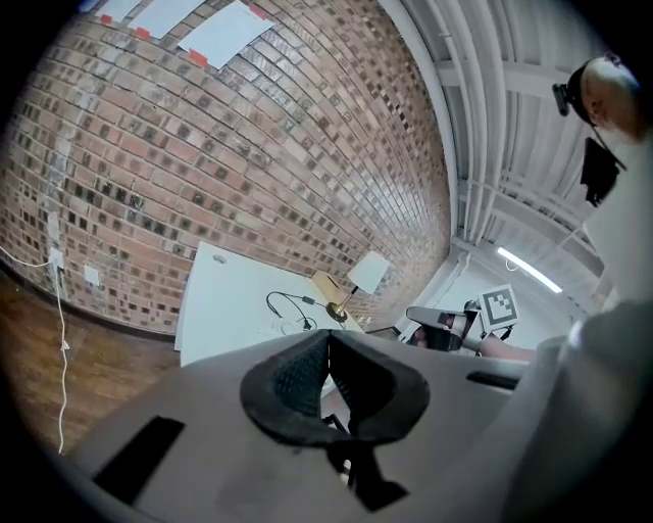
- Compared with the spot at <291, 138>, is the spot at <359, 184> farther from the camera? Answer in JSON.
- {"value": true}
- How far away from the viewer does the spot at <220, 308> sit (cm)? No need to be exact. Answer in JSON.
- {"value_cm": 36}
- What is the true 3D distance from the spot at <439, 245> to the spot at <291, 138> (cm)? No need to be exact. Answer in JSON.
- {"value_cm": 276}
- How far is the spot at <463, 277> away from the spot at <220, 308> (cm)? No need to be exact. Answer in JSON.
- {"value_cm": 397}
